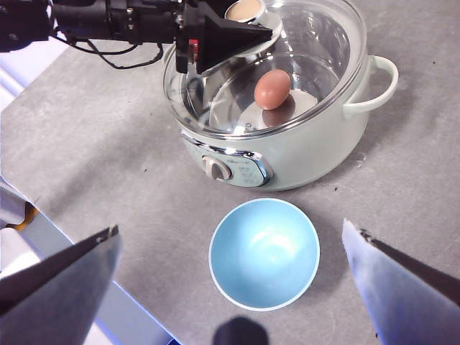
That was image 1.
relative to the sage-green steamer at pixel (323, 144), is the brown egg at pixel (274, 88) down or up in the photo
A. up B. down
A. up
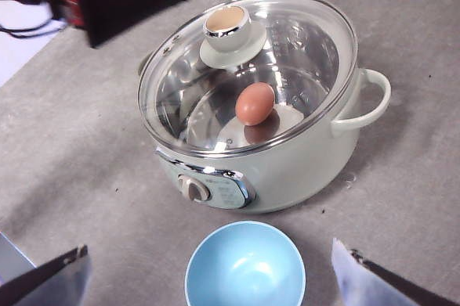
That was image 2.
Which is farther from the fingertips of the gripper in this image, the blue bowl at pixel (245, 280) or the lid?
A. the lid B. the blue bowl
A. the lid
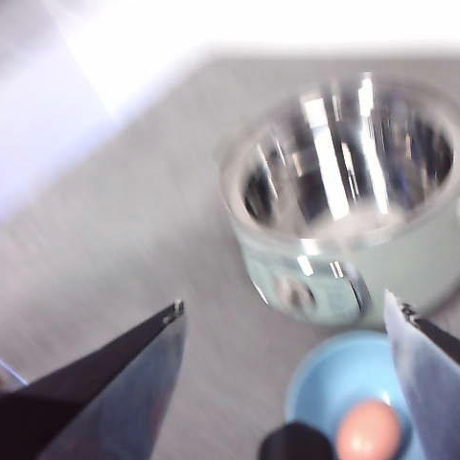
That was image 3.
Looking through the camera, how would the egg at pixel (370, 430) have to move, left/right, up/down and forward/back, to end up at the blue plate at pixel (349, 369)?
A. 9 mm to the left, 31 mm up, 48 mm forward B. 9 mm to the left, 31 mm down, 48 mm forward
A. 9 mm to the left, 31 mm up, 48 mm forward
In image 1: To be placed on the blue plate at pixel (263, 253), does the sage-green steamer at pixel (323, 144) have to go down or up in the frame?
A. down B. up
A. down
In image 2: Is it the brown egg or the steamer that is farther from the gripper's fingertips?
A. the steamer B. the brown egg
B. the brown egg
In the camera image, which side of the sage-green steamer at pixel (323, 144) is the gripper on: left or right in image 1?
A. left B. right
A. left
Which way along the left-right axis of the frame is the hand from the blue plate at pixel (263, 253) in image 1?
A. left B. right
A. left
